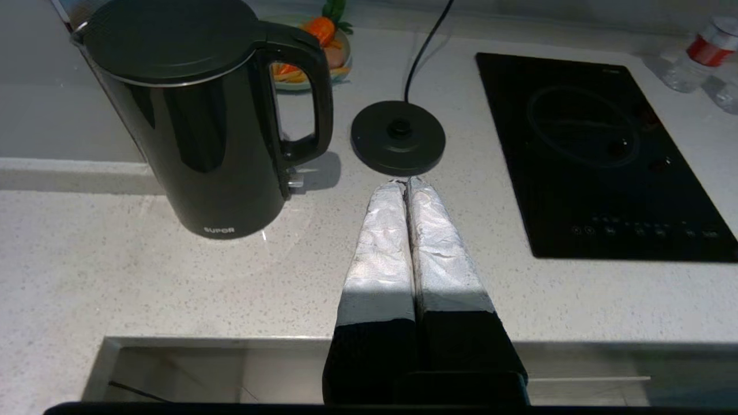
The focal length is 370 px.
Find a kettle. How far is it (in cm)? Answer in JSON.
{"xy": [180, 53], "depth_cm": 27.5}
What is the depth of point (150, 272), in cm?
40.8
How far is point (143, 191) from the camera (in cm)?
45.1
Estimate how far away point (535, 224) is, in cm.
49.8
